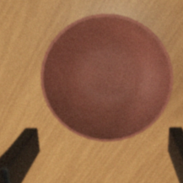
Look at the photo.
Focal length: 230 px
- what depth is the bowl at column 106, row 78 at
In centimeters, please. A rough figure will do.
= 28
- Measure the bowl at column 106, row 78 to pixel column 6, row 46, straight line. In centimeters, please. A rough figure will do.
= 13
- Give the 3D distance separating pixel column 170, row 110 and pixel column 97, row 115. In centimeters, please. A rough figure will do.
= 9
